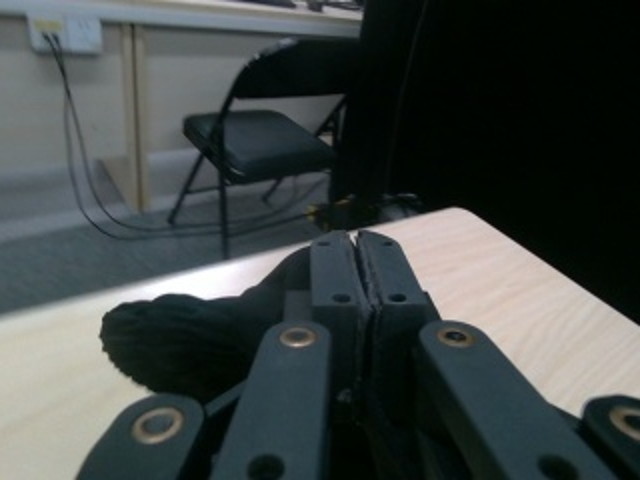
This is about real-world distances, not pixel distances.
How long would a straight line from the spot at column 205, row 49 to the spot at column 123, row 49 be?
26 cm
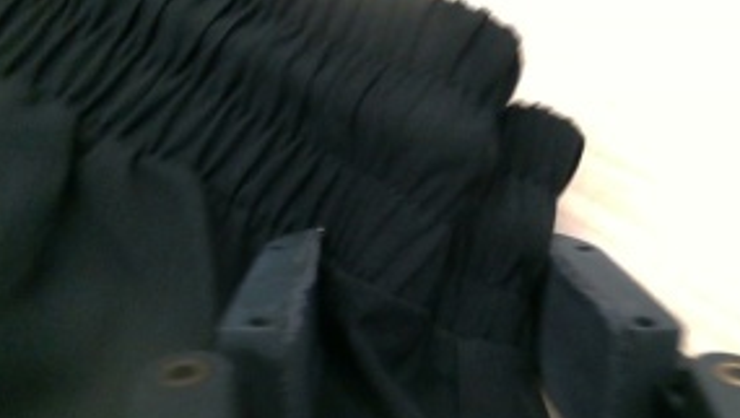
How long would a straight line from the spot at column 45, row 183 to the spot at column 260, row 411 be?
9 cm
